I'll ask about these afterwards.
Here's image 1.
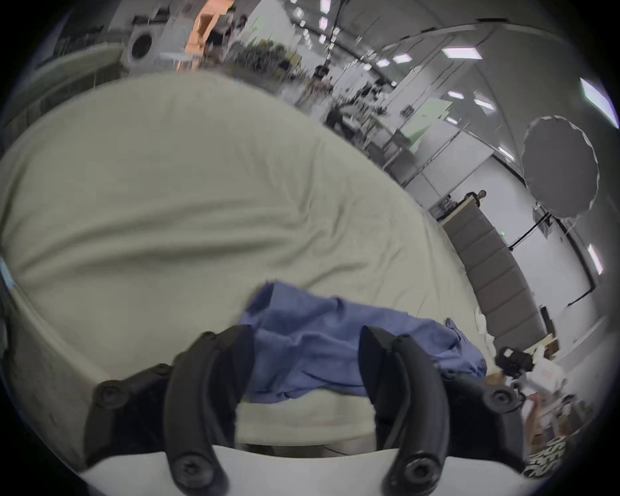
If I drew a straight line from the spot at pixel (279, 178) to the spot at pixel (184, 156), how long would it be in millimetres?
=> 171 millimeters
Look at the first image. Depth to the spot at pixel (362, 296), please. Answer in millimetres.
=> 274 millimeters
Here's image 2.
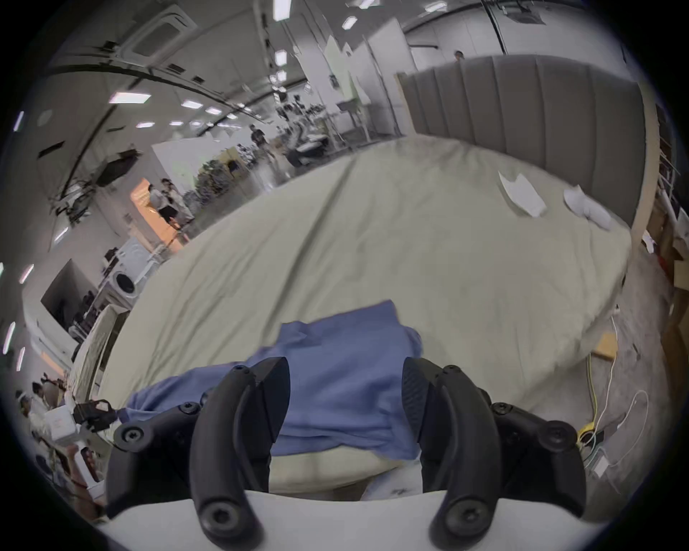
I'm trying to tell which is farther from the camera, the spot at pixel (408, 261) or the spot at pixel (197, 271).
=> the spot at pixel (197, 271)
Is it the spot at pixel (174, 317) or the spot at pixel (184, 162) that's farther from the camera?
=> the spot at pixel (184, 162)
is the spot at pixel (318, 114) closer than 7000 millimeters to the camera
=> yep
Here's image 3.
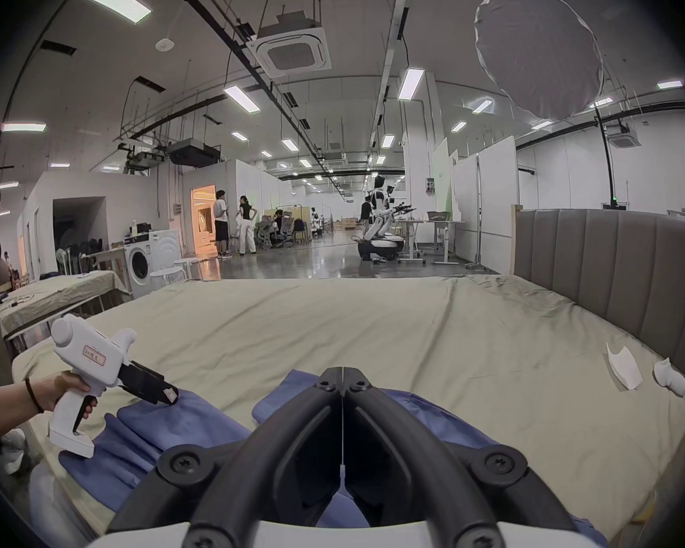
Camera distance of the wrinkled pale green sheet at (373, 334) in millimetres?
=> 532 millimeters
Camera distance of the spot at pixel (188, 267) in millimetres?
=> 2256 millimeters
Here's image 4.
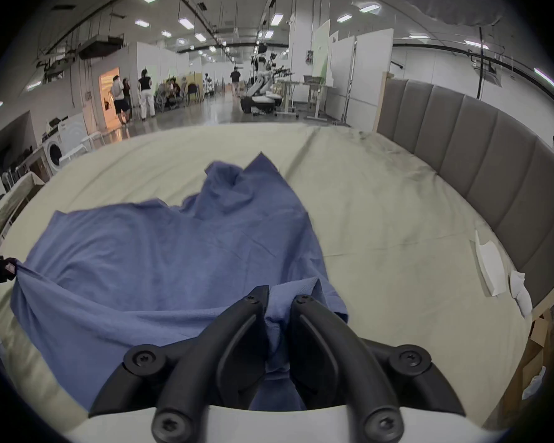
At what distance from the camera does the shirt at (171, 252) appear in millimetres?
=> 198 millimeters
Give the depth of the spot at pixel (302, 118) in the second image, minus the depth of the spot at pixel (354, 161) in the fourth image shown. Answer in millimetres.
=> 2637 millimeters
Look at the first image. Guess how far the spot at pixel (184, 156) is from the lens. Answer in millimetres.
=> 226 millimeters
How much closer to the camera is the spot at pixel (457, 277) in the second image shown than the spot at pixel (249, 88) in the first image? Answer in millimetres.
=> 413 millimeters
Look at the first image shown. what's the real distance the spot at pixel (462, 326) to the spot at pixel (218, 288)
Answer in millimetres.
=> 744 millimeters
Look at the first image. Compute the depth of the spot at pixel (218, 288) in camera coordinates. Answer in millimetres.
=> 169 millimeters
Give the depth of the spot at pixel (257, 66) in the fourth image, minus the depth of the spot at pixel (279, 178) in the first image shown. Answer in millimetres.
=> 2294 millimeters
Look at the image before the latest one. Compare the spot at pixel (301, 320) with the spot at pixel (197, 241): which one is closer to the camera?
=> the spot at pixel (301, 320)
